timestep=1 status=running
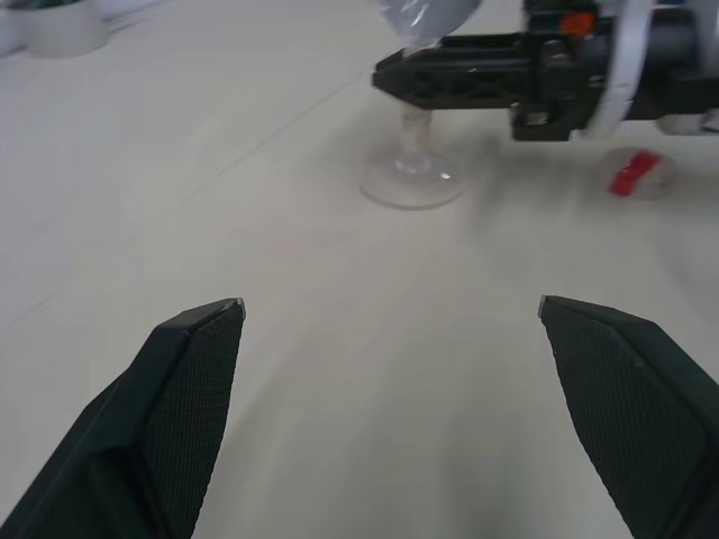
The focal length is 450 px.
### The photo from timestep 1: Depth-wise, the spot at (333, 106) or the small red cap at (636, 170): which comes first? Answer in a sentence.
That would be the small red cap at (636, 170).

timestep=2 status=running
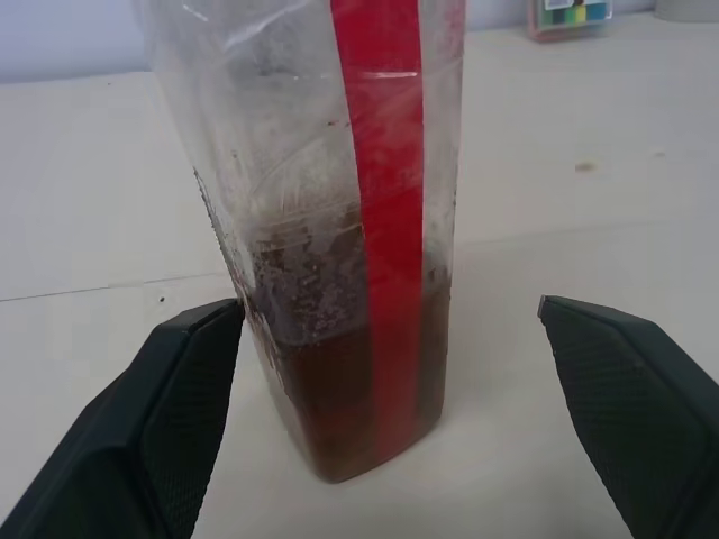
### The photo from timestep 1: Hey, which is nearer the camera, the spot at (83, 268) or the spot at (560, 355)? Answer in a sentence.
The spot at (560, 355) is nearer.

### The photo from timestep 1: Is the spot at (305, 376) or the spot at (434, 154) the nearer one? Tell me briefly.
The spot at (305, 376), it seems.

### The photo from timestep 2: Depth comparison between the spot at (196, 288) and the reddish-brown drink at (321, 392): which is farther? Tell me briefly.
The spot at (196, 288), by depth.

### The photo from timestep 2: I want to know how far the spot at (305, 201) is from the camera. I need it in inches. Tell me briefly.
Looks like 3.0 inches.

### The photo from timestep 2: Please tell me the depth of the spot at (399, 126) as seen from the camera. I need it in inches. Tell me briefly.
2.9 inches from the camera.

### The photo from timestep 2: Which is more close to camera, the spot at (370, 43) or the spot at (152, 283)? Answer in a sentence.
The spot at (370, 43) is nearer the lens.

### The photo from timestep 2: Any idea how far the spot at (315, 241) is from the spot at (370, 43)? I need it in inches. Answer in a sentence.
They're about 1.3 inches apart.

